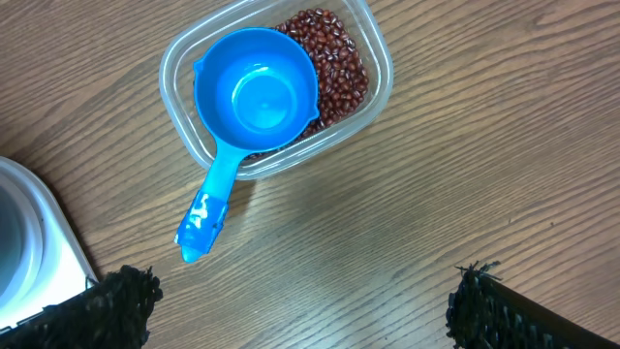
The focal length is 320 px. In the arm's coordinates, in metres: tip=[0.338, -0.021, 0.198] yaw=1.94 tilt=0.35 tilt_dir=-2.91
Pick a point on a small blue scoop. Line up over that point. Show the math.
Small blue scoop: at (255, 82)
Where the gripper would land: (297, 192)
Error right in the picture ~ -0.037 m
Error up in the picture ~ 0.096 m
Picture right, in the arm's axes = (cos(yaw), sin(yaw)) = (cos(1.94), sin(1.94)) = (-0.361, 0.933)
Picture up, in the arm's axes = (-sin(yaw), cos(yaw)) = (-0.933, -0.361)
Move = error right * picture right + error up * picture up = -0.037 * (-0.361, 0.933) + 0.096 * (-0.933, -0.361) = (-0.076, -0.069) m
New position = tip + move = (0.338, -0.021) + (-0.076, -0.069) = (0.262, -0.090) m
Length of the move = sqrt((-0.076)**2 + (-0.069)**2) = 0.103 m
Lined up to begin with (within 0.02 m)? 0.103 >= 0.02, so no
